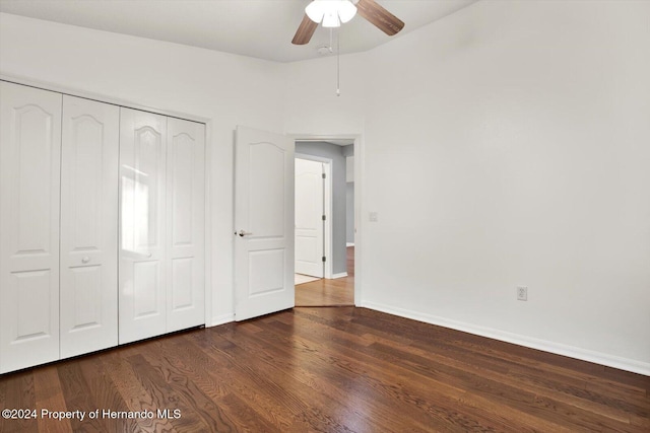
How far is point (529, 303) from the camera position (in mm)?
2602

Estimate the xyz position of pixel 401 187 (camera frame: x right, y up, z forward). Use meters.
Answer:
(0.83, 0.32, 3.45)

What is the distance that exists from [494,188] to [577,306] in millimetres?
1086

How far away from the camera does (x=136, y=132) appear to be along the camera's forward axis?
9.00 feet

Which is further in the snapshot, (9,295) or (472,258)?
(472,258)

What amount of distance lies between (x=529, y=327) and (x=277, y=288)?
241cm

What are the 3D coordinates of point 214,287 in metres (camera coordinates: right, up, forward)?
(-1.11, -0.71, 3.21)

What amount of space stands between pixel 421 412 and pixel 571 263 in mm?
1658

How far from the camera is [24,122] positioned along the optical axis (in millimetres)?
2254

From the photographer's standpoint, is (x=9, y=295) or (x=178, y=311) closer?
(x=9, y=295)

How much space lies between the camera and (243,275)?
3.30 meters

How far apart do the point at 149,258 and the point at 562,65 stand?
145 inches

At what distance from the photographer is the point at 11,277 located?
2.21m

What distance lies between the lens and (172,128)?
2.95 meters

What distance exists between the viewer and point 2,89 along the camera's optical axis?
219 centimetres

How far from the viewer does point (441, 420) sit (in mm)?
1649

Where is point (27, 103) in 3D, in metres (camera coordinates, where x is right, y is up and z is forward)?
(-2.12, 0.80, 2.27)

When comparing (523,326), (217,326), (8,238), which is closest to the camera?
(8,238)

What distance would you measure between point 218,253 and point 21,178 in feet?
5.18

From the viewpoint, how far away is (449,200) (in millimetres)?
3074

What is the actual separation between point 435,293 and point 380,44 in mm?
2726

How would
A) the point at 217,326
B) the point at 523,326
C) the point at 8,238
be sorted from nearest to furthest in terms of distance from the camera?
the point at 8,238, the point at 523,326, the point at 217,326

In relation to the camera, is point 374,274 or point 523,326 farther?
point 374,274
